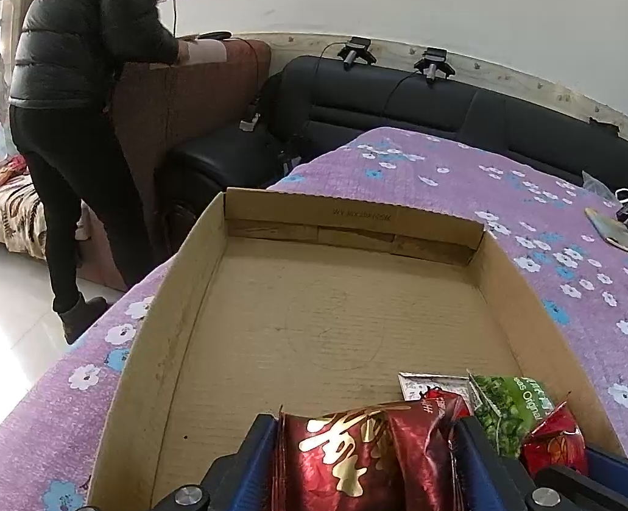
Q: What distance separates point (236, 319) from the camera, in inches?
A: 8 inches
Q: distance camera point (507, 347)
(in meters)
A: 0.21 meters
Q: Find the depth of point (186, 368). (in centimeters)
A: 17 centimeters
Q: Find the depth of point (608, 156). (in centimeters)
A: 117 centimeters
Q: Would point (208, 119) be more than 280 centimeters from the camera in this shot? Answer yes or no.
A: no
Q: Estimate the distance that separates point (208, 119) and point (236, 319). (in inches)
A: 54 inches
